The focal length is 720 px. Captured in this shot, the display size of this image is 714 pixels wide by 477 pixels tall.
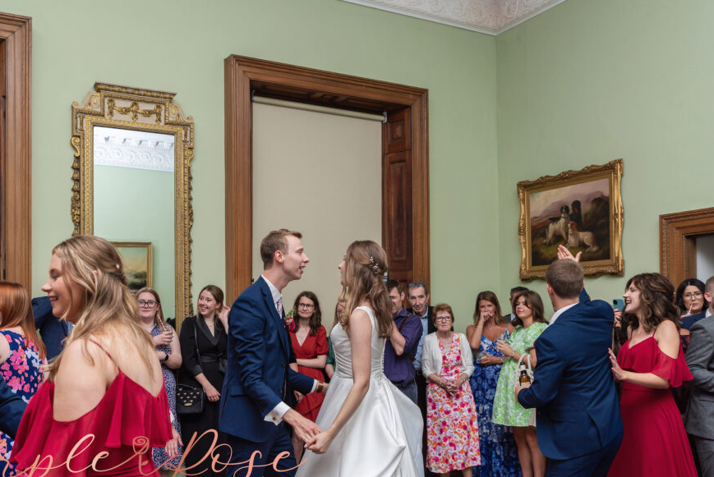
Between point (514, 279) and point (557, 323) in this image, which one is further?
point (514, 279)

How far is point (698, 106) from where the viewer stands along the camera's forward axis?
270 inches

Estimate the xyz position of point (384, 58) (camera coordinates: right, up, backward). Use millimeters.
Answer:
(322, 2084, -8379)

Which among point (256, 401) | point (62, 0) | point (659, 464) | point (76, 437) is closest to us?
point (76, 437)

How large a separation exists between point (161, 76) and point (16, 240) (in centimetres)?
210

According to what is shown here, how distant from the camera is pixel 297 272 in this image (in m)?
4.09

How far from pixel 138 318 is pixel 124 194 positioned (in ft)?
15.3

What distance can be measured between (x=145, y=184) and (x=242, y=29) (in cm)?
196

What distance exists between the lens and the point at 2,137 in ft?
20.3

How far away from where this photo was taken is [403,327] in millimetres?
6844

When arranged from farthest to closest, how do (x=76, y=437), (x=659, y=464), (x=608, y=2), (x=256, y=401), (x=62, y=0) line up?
1. (x=608, y=2)
2. (x=62, y=0)
3. (x=659, y=464)
4. (x=256, y=401)
5. (x=76, y=437)

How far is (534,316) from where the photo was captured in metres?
6.97

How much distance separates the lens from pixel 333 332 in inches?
165

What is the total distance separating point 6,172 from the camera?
6135 mm

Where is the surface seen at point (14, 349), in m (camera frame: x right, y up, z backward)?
(-1.92, -0.62, -3.97)

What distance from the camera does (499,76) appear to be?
362 inches

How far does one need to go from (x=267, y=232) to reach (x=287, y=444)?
394 centimetres

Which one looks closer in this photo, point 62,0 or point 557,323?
point 557,323

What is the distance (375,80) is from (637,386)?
4.73m

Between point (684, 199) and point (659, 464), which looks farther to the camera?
point (684, 199)

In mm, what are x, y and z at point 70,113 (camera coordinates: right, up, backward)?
(-2640, 1150, -6558)

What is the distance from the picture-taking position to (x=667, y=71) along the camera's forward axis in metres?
7.16

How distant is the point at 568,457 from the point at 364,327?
133 centimetres
